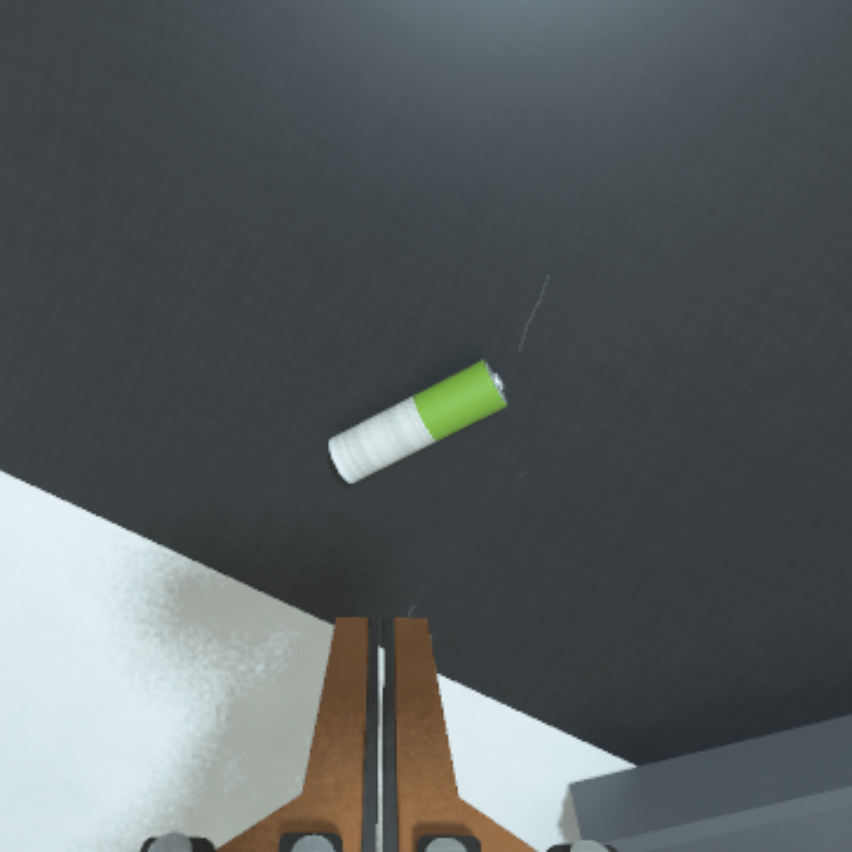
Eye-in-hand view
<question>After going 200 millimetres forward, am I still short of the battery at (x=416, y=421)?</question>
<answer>No.</answer>
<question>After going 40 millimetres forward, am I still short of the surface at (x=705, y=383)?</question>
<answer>Yes.</answer>
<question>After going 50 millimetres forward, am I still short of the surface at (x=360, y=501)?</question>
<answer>Yes.</answer>
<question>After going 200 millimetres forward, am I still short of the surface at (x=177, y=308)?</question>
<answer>No.</answer>
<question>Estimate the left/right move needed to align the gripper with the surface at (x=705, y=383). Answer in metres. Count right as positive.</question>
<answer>0.090</answer>
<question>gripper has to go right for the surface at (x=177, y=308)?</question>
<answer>No.</answer>
